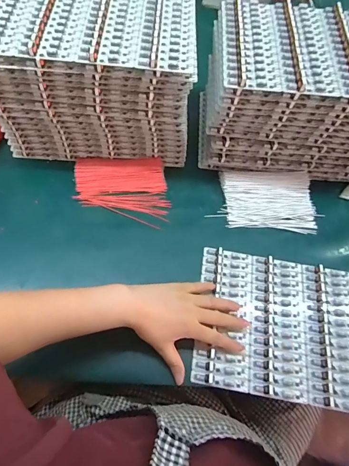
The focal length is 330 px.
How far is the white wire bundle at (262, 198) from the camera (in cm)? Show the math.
Endpoints: (224, 205), (315, 208)
True span ≈ 15.2 cm
Span in pixels = √((315 − 224)² + (208 − 205)²) = 91 px
Distance = focal length × true span / span in pixels = 330 × 15.2 / 91 = 55.1 cm
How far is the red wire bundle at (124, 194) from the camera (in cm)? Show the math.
Endpoints: (75, 190), (167, 190)
True span ≈ 15.3 cm
Span in pixels = 167 − 75 = 92 px
Distance = focal length × true span / span in pixels = 330 × 15.3 / 92 = 54.9 cm
